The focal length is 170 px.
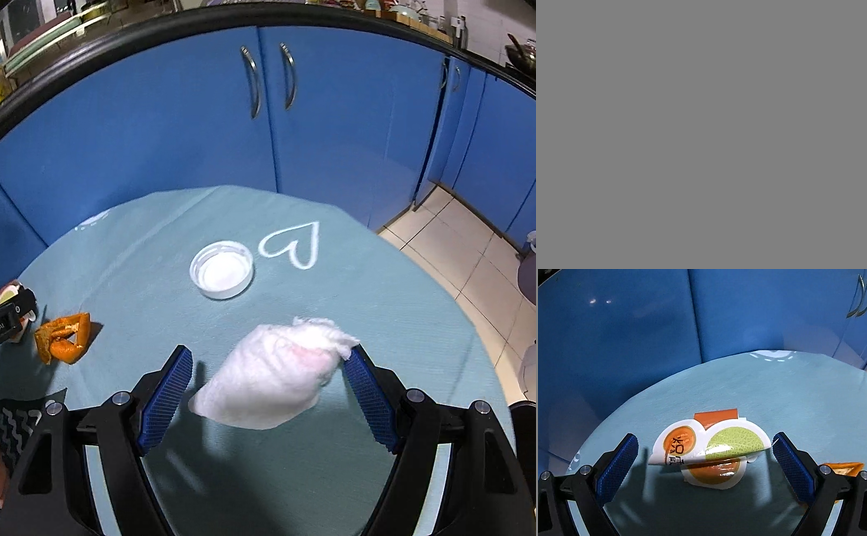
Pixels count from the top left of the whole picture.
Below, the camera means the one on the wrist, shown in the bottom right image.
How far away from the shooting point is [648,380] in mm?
192

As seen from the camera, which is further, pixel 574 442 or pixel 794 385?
pixel 574 442

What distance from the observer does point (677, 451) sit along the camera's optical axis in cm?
9.8

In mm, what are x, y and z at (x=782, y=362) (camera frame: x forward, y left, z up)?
(177, -94, 46)

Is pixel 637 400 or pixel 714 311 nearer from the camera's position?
pixel 714 311

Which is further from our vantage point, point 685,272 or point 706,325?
point 706,325

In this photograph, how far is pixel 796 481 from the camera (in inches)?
2.90

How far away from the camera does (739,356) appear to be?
0.635ft

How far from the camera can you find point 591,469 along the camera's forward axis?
66 millimetres

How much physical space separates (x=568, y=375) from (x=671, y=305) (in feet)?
0.434

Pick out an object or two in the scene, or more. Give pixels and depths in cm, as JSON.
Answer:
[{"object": "folded snack wrapper", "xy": [711, 452], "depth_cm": 9.6}]

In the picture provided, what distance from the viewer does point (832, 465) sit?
0.098 metres

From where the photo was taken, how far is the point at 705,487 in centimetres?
11.4

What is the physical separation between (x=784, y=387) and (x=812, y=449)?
7.1cm

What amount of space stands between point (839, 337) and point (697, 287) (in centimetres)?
36.7

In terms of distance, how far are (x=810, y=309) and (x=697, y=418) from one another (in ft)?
0.758

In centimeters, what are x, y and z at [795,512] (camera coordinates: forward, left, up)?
(9.3, -7.1, -8.7)

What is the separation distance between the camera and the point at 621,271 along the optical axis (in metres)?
0.086
